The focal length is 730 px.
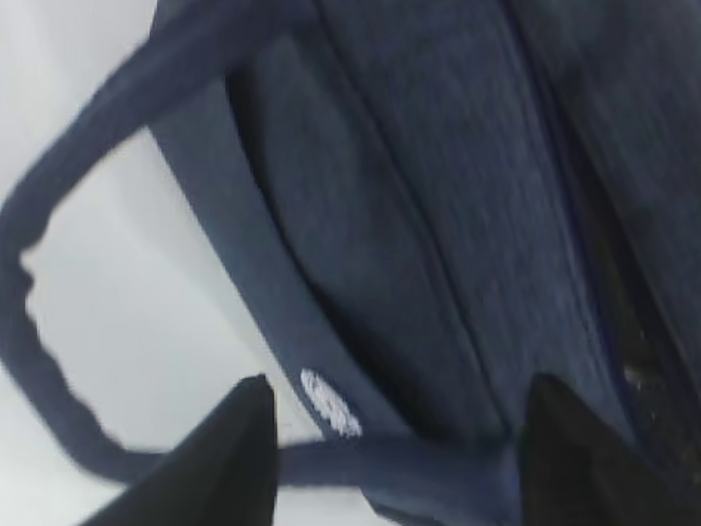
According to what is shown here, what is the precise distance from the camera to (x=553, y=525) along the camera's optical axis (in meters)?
0.100

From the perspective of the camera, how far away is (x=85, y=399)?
314mm

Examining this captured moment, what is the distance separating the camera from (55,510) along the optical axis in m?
0.309

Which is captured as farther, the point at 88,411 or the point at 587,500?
the point at 88,411

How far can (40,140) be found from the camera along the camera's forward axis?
316 mm

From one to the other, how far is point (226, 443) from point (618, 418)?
9.8cm

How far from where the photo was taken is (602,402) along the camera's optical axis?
0.521ft

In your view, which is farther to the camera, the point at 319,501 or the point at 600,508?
the point at 319,501

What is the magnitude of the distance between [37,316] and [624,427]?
244mm

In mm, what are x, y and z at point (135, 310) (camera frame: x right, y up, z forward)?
(-92, -20, 321)

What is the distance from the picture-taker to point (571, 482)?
91mm

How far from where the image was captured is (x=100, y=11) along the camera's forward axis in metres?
0.325

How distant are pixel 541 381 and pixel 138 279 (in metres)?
0.244

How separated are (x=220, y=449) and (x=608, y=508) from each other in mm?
47

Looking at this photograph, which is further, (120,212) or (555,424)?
(120,212)

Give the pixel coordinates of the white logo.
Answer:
(331, 403)

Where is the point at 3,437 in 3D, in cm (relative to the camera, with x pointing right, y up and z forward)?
(-13.9, -7.0, 30.6)

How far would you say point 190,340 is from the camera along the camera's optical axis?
325 mm
